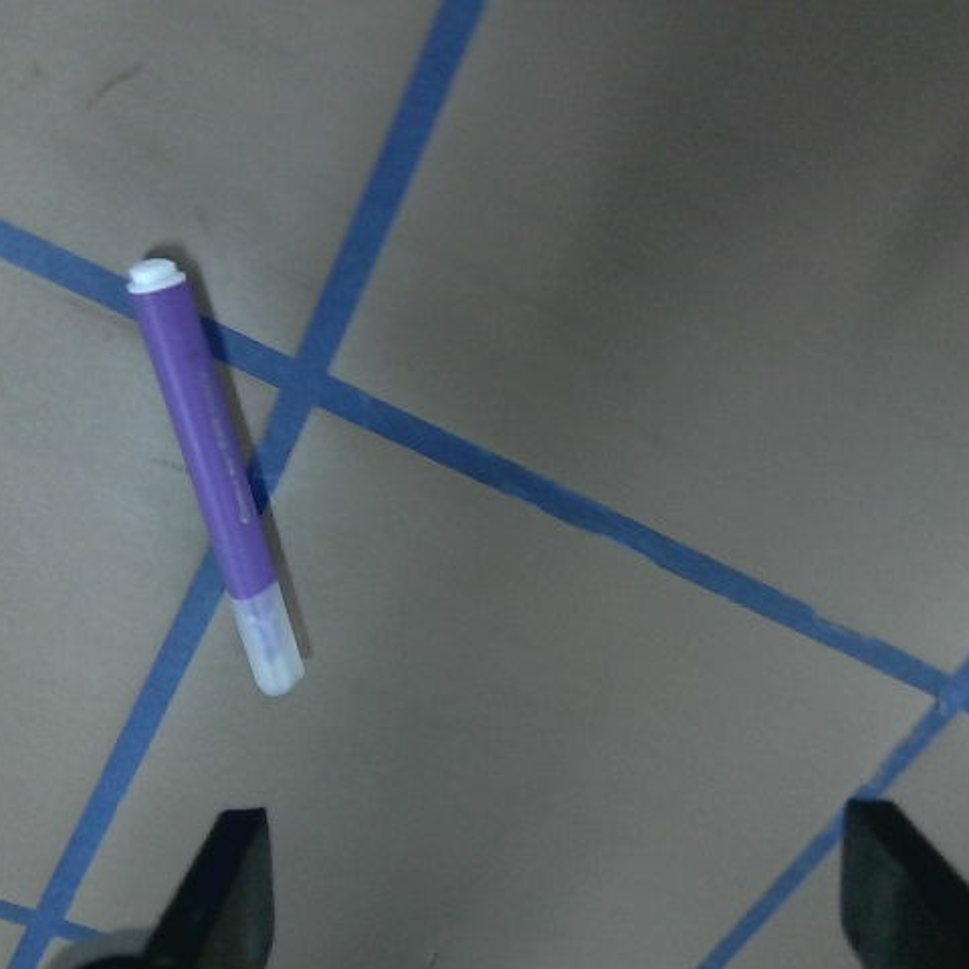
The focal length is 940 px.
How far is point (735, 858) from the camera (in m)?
0.350
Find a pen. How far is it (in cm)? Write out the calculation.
Position in the image: (219, 497)
Opposite edges: (192, 483), (244, 467)
Size in the image = √((244 − 192)² + (483 − 467)²) = 54 px
Real size ≈ 1.5 cm
Depth = focal length × real size ÷ size in the image = 940 × 1.5 ÷ 54 = 26.1 cm
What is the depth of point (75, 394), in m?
0.262
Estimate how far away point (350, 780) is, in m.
0.326
